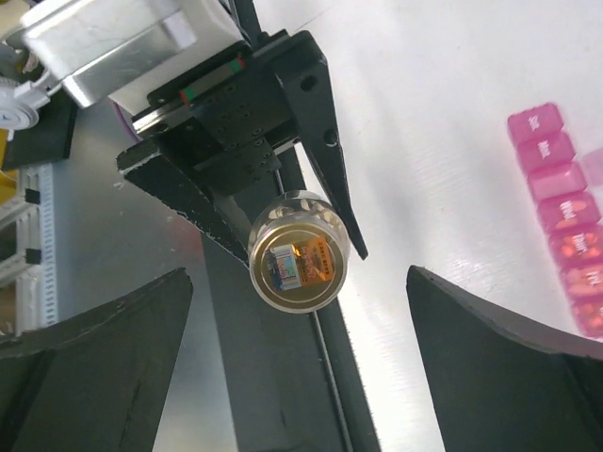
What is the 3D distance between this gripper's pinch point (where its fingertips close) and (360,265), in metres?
0.26

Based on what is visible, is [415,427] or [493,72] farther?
[493,72]

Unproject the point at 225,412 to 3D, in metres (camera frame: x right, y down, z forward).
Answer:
(-0.092, 0.217, 0.435)

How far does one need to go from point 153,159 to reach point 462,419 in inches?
5.62

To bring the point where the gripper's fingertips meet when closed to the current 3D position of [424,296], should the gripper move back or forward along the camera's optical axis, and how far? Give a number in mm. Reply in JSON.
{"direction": "back", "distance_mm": 21}

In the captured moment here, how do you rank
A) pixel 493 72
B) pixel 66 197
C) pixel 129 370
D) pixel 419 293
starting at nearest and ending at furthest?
pixel 129 370 → pixel 419 293 → pixel 493 72 → pixel 66 197

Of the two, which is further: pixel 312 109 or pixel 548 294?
pixel 548 294

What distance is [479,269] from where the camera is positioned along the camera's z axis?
0.34m

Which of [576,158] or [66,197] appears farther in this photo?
[66,197]

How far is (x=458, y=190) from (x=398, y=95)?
0.13 m

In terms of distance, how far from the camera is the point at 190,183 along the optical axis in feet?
0.56

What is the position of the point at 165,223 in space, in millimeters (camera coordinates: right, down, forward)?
(-202, -11, 540)

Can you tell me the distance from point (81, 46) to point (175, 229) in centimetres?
44.8

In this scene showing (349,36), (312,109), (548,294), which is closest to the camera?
(312,109)

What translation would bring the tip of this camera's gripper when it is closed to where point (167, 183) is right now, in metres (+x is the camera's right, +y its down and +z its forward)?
(-0.059, -0.039, 0.015)

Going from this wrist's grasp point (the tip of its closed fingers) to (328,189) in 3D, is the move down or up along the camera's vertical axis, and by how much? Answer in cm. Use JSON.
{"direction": "up", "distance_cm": 3.9}

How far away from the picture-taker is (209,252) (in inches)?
19.30

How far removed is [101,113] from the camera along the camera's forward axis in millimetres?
668

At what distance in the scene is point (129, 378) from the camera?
95mm

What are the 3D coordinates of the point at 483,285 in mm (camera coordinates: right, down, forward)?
(168, 51, 338)

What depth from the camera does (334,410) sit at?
1.243ft

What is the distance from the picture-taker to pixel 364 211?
0.41 m

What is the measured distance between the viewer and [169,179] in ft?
0.54

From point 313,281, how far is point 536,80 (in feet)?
1.11

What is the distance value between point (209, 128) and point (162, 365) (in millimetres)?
105

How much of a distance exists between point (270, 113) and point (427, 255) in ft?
0.80

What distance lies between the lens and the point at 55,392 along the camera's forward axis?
6.7 centimetres
